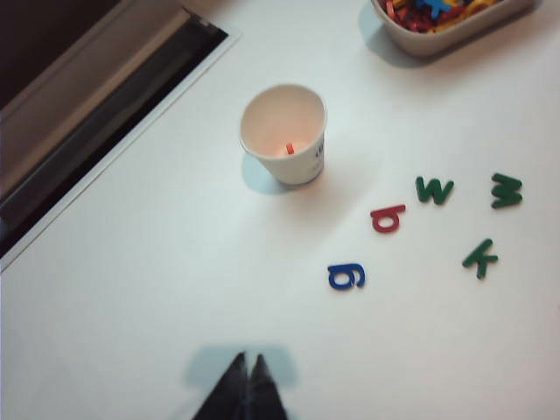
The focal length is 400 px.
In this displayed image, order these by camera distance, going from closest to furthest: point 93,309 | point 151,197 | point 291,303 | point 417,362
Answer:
point 417,362
point 291,303
point 93,309
point 151,197

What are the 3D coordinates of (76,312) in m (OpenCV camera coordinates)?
(-0.207, 0.100, 0.393)

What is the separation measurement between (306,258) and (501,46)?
0.292 m

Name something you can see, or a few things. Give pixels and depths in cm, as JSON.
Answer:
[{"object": "paper cup", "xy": [282, 134], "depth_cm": 38.0}]

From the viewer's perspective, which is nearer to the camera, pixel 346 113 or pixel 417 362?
pixel 417 362

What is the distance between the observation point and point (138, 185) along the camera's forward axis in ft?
1.415

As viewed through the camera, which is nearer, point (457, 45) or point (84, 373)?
point (84, 373)

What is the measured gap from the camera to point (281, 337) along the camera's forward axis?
0.347m

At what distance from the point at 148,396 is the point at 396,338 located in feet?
0.728

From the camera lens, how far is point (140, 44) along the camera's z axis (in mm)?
500

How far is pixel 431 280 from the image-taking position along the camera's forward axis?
340mm

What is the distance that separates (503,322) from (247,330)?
8.34 inches

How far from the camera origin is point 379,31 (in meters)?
0.441

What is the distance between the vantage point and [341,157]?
1.299 ft

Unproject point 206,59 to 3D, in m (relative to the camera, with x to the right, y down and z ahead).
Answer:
(-0.097, -0.180, 0.475)

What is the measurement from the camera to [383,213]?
362 mm

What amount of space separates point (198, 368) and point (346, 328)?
13.6 cm

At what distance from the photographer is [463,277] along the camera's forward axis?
0.335m
